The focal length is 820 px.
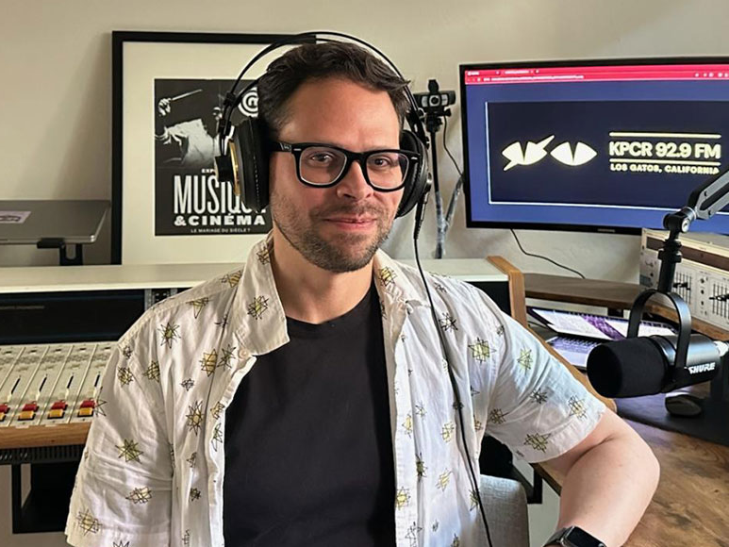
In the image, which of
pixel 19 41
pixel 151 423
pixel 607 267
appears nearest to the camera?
pixel 151 423

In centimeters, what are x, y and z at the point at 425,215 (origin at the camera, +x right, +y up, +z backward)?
(15, 14, -205)

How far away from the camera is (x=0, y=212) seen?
1747mm

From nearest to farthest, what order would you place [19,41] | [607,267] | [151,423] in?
1. [151,423]
2. [19,41]
3. [607,267]

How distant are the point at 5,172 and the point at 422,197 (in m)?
1.16

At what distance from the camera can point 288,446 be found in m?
1.01

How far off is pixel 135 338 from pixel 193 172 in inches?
35.3

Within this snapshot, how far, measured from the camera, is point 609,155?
182 cm

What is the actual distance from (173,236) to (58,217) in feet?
0.79

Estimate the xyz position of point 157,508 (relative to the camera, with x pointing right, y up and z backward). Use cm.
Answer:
(-25, -29, -101)

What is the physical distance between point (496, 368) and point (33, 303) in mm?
809

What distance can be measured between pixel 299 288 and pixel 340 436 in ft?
0.64

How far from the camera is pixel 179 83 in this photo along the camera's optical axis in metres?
1.84

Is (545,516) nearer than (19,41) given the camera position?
No

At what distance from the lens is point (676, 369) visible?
0.96 m

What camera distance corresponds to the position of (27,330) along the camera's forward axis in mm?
1414

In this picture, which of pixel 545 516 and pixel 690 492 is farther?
pixel 545 516

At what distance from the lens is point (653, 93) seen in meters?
1.77

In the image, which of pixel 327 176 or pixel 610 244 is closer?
pixel 327 176

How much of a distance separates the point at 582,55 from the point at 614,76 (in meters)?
0.30

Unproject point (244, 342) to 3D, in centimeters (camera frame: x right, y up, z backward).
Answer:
(-15, -9, -102)

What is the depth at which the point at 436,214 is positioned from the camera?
6.65 feet

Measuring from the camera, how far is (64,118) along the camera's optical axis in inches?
73.1
